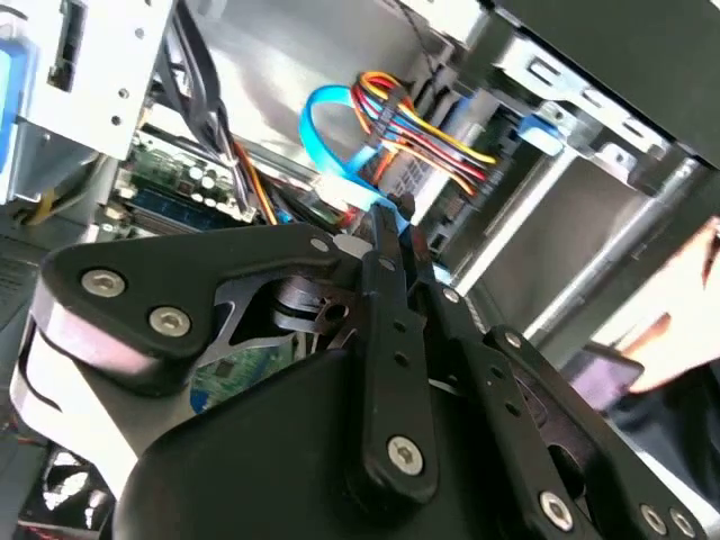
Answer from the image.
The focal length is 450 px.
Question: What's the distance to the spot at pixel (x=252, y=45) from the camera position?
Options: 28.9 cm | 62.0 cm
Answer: 28.9 cm

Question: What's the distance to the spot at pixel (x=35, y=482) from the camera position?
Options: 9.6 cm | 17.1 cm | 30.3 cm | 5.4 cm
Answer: 30.3 cm

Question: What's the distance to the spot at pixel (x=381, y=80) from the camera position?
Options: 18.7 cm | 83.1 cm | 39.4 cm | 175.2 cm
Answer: 18.7 cm

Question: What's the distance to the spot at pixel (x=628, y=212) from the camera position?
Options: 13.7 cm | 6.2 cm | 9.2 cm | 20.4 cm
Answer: 20.4 cm

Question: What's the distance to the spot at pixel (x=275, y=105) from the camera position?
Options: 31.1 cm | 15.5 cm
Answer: 31.1 cm

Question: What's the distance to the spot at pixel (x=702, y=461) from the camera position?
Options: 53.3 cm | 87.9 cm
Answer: 53.3 cm

